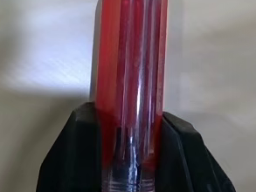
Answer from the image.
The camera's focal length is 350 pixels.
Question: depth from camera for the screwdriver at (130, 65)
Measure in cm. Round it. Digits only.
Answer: 11

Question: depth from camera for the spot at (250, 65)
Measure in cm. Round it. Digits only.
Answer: 14

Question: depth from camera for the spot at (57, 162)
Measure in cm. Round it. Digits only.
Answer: 9

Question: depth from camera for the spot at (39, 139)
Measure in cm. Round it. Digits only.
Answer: 12

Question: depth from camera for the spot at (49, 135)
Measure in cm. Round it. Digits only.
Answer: 12

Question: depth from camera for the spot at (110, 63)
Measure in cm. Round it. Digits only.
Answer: 11

